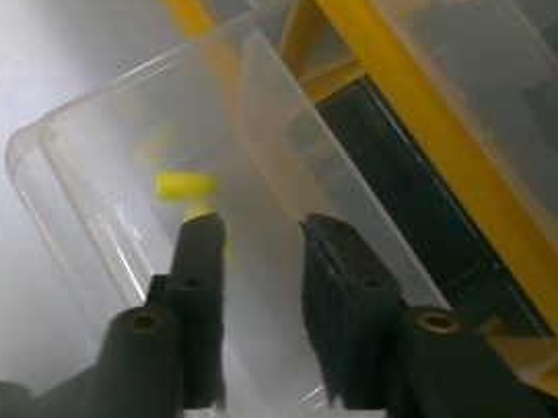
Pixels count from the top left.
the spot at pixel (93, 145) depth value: 12.0 centimetres
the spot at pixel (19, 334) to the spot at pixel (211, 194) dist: 10.9 centimetres
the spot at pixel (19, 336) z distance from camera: 18.6 centimetres
